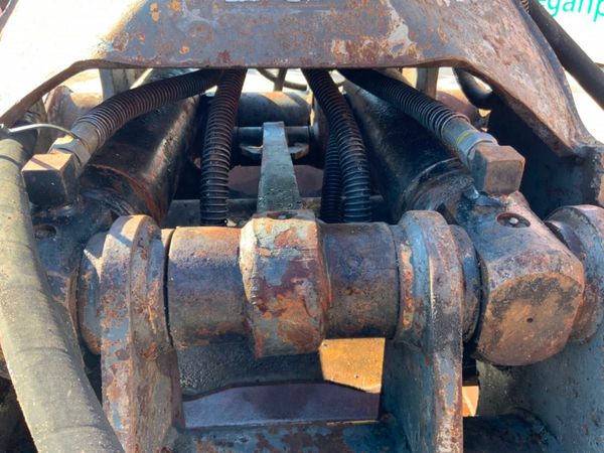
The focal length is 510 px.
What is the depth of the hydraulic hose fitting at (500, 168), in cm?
56.1
